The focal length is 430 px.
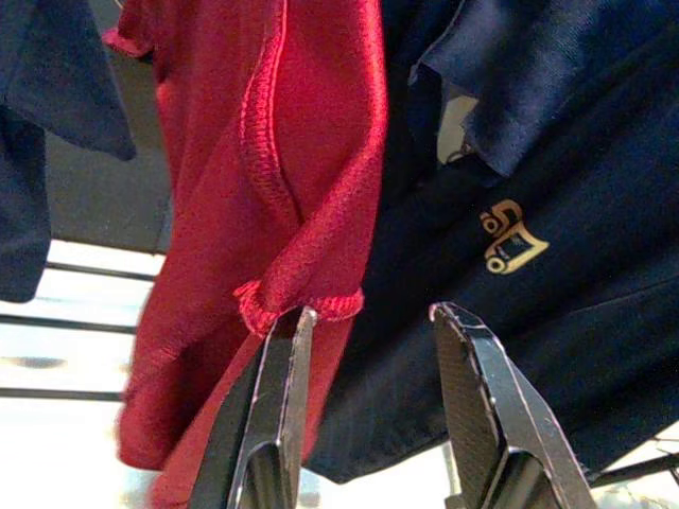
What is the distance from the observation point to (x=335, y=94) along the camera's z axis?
0.363ft

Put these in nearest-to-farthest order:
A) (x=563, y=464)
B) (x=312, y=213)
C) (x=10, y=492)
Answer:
(x=563, y=464), (x=312, y=213), (x=10, y=492)

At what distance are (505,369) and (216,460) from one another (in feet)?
0.177

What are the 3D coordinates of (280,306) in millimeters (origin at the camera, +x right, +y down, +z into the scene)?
(-15, 13, 106)

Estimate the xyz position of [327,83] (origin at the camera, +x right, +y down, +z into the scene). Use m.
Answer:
(-0.004, -0.045, 0.112)

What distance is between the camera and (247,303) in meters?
0.108

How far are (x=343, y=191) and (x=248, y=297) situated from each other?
0.036 meters

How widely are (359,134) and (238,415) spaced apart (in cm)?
7.1

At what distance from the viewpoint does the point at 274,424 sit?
0.231 feet

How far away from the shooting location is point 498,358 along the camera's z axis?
0.083 meters

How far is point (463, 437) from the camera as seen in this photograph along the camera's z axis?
0.282ft

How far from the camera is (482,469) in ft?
0.245

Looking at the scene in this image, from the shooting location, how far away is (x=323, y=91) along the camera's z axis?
11.3 cm

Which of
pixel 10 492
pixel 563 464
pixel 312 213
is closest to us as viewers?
pixel 563 464

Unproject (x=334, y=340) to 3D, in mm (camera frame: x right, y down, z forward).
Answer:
(-2, 23, 112)

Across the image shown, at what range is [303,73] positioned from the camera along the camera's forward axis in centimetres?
11.4

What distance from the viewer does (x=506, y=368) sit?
8.1 centimetres

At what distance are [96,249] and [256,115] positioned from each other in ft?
2.772

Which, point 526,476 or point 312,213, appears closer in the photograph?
point 526,476

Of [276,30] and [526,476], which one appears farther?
[276,30]

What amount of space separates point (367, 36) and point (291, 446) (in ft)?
0.307

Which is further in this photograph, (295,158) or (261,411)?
(295,158)
